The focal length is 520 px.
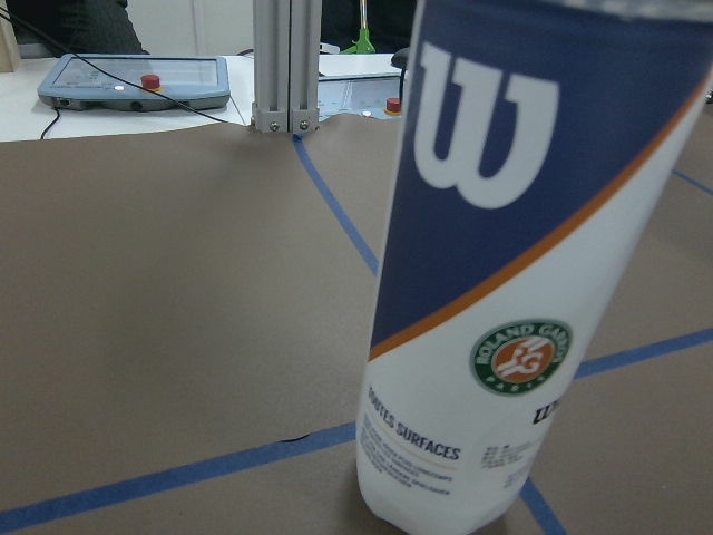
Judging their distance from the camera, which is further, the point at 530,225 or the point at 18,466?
the point at 18,466

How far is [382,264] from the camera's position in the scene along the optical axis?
0.165 metres

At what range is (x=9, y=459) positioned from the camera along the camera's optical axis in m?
0.233

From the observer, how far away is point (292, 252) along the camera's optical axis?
382 mm

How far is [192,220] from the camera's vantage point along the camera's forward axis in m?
0.406

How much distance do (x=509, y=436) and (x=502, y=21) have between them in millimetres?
121

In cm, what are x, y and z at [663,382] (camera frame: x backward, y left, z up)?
(-30.7, -18.2, -6.7)

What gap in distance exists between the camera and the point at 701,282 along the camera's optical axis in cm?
39.5

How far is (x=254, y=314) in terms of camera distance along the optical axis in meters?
0.324

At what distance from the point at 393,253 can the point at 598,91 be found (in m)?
0.070

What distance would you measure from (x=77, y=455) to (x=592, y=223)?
0.784 feet

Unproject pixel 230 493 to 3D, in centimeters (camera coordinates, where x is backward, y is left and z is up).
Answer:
(-23.0, 5.6, -9.9)

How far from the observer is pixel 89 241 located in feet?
1.222

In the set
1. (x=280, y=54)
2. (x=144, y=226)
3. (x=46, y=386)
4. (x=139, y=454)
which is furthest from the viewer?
(x=280, y=54)

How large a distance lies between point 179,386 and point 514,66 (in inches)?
9.28

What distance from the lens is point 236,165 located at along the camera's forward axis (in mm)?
487

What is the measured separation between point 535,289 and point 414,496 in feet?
0.339

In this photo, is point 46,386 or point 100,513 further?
point 46,386

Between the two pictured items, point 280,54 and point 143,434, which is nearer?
point 143,434

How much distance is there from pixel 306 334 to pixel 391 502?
13.1 cm

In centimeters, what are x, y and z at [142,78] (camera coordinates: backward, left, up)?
(-83.6, 34.7, 30.9)

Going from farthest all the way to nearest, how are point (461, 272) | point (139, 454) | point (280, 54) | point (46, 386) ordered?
point (280, 54)
point (46, 386)
point (139, 454)
point (461, 272)

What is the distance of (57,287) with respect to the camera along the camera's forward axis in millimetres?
330
